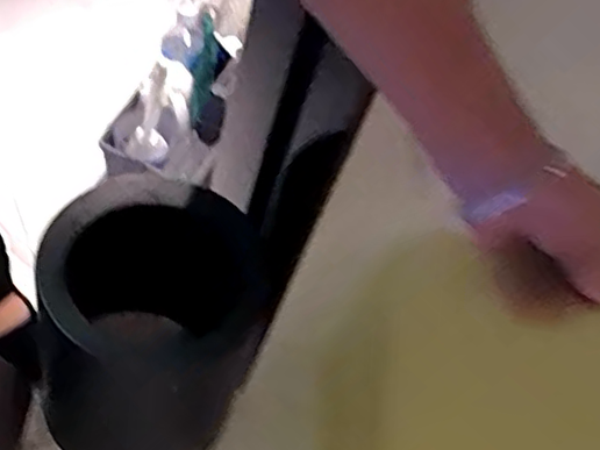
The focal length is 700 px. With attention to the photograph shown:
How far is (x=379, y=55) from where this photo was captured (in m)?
0.432

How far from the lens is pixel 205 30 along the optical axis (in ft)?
4.000

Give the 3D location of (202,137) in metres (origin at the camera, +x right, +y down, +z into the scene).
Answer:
(-0.163, -0.143, 1.170)

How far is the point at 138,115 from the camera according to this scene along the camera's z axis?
106.9 cm

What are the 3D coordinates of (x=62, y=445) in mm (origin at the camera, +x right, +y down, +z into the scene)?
(-321, 300, 882)

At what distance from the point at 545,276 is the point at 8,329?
2.423ft

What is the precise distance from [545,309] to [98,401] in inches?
24.01

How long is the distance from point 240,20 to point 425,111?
87.7cm

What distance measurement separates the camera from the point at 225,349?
0.820m

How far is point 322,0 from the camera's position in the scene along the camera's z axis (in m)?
0.411

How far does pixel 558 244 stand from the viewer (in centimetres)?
48.0

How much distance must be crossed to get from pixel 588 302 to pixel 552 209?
71 mm

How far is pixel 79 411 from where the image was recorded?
897 millimetres

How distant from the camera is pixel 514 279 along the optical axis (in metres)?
0.512

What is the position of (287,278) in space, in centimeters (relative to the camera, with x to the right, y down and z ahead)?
(-1.5, 5.8, 76.8)

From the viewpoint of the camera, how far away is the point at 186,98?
115.2 centimetres
